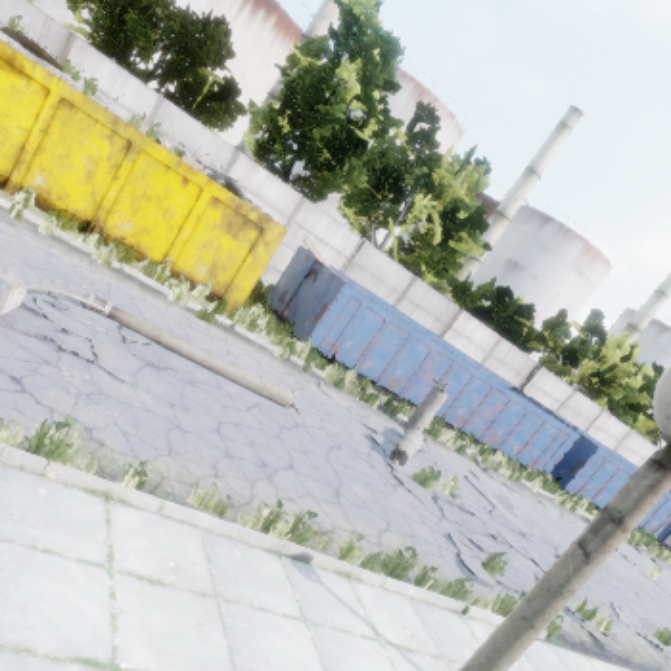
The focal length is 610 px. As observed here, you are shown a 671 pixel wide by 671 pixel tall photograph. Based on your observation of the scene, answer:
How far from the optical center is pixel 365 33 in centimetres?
2537

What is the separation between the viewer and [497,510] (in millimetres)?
14391

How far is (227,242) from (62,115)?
441 cm

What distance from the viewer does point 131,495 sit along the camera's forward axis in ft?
18.5

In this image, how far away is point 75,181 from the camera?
14.2 m

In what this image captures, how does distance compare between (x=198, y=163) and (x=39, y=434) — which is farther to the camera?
(x=198, y=163)

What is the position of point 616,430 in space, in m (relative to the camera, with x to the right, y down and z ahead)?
(15.54, 5.43, 34.12)

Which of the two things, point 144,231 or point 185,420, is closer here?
point 185,420

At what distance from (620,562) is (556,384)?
45.0ft

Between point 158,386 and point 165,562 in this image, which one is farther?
point 158,386

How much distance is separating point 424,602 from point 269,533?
2455 millimetres

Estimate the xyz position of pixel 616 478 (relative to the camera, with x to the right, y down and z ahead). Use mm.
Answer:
(11428, 5925, 24780)

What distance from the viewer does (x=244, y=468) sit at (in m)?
8.02

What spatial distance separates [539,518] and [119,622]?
1503cm

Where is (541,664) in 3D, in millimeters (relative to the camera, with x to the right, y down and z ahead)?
(2849, 4548, 7976)

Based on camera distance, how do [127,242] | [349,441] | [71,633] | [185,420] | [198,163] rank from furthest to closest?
1. [198,163]
2. [127,242]
3. [349,441]
4. [185,420]
5. [71,633]

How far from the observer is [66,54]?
1971 centimetres

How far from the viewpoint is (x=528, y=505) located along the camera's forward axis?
1769cm

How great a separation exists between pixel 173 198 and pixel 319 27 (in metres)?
40.1

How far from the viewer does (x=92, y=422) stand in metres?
6.71

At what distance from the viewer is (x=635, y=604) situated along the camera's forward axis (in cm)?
1451

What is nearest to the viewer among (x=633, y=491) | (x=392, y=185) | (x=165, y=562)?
(x=633, y=491)

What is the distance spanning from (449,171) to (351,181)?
4.70 m
